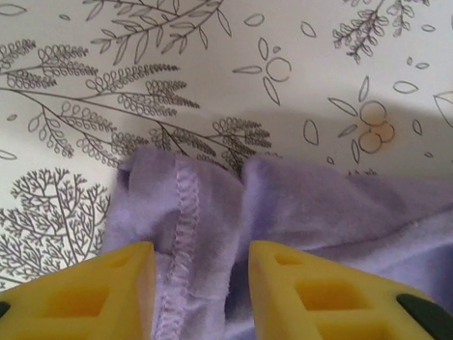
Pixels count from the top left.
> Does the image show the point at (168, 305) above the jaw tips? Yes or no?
no
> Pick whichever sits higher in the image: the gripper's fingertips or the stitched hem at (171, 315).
the gripper's fingertips
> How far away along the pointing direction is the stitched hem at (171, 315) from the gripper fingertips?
7 mm
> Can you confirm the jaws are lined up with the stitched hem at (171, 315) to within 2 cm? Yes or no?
no
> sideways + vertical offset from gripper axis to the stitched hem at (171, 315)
left 9 mm, down 30 mm
